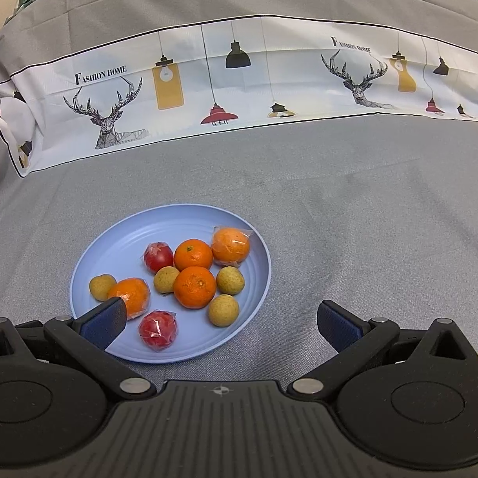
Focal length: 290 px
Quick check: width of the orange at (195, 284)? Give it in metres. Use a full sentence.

From the image, the width of the orange at (195, 284) is estimated at 0.038 m.

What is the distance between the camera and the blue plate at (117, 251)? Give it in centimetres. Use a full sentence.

The estimated depth of the blue plate at (117, 251) from the camera is 32.5 cm.

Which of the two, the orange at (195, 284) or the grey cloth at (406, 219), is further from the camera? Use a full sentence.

Measured from the camera, the farther of the orange at (195, 284) and the grey cloth at (406, 219) is the grey cloth.

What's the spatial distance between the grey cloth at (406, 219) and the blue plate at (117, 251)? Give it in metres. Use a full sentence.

The blue plate at (117, 251) lies at a distance from the grey cloth at (406, 219) of about 0.356 m.

